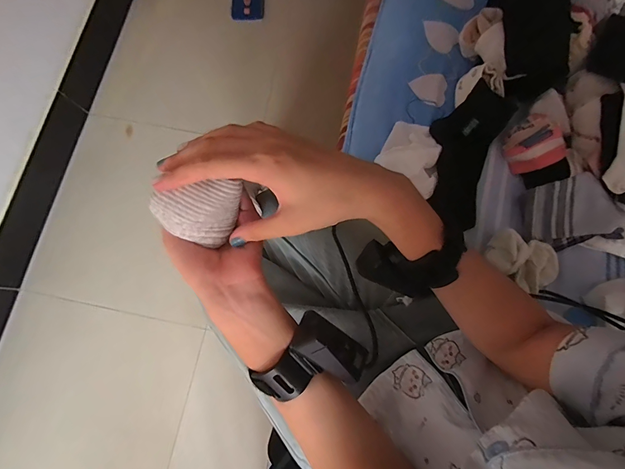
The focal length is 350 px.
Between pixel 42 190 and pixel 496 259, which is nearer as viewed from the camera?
pixel 496 259

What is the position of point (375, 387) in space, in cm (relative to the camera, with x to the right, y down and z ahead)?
(7.1, 16.9, 38.5)

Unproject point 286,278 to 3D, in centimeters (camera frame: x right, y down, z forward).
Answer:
(-3.4, 6.2, 50.0)

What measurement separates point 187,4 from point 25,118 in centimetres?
65.1

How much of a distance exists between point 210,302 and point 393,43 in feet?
1.74

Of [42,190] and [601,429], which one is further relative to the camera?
[42,190]

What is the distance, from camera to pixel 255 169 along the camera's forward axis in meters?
0.25

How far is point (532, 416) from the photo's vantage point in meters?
0.22

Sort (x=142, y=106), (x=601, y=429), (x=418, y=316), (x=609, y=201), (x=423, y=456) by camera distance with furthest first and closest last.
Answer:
1. (x=142, y=106)
2. (x=609, y=201)
3. (x=418, y=316)
4. (x=423, y=456)
5. (x=601, y=429)

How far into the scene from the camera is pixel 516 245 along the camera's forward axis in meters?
0.46

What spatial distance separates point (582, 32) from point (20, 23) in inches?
57.32

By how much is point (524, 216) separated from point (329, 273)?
297mm

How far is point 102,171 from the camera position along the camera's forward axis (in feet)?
3.89

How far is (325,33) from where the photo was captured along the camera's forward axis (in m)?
1.28

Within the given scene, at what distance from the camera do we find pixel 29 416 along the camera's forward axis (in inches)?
41.53

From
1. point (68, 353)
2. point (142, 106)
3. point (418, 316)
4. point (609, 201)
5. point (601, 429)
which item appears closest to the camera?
point (601, 429)

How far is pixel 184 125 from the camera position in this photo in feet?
4.04

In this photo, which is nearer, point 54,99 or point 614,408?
point 614,408

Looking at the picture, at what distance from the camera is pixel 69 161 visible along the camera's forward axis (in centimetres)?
118.5

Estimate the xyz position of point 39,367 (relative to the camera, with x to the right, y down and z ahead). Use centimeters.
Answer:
(-76.6, 37.6, 108.1)

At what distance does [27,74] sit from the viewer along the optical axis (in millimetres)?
1180

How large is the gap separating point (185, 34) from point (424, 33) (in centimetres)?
101.7

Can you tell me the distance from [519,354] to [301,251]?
0.941 feet
